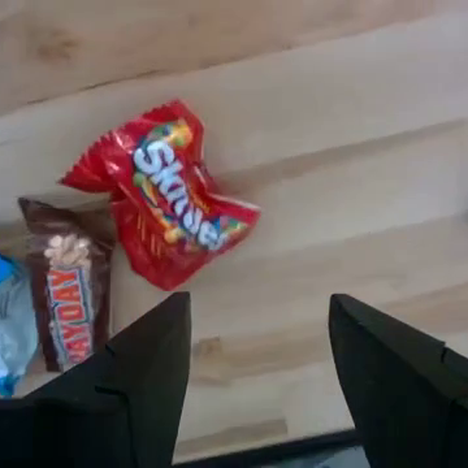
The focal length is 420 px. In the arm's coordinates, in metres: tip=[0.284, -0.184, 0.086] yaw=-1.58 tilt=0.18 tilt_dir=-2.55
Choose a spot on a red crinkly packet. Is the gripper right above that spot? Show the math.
Red crinkly packet: pixel (181, 222)
Spot straight below the gripper: (226, 186)
Gap right in the picture ≈ -0.020 m
Gap up in the picture ≈ -0.007 m
Picture right, in the arm's axes = (cos(yaw), sin(yaw)) = (cos(-1.58), sin(-1.58)) = (-0.009, -1.000)
Picture up, in the arm's axes = (-sin(yaw), cos(yaw)) = (1.000, -0.009)
Move = gap right · picture right + gap up · picture up = -0.020 · (-0.009, -1.000) + (-0.007) · (1.000, -0.009) = (-0.007, 0.020) m
Goal = tip + move = (0.284, -0.184) + (-0.007, 0.020) = (0.277, -0.164) m
Distance to move = √((-0.007)² + 0.020²) = 0.021 m
Lined up (within 0.02 m)? 0.021 ≥ 0.02, so no
